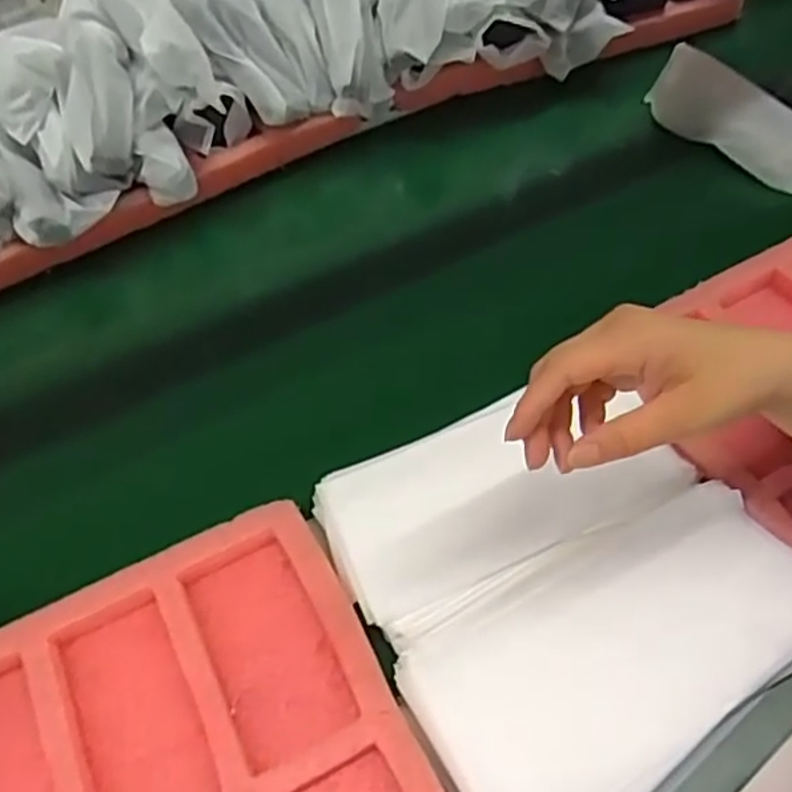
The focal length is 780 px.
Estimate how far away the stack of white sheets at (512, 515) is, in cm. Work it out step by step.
Opposite edges: (364, 617), (671, 450)
Real size: about 23.4 cm
Size in pixels = sqrt((671 - 364)^2 + (617 - 450)^2) = 349 px
Distance from the camera = focal length * real size / size in pixels = 780 * 23.4 / 349 = 52.3 cm
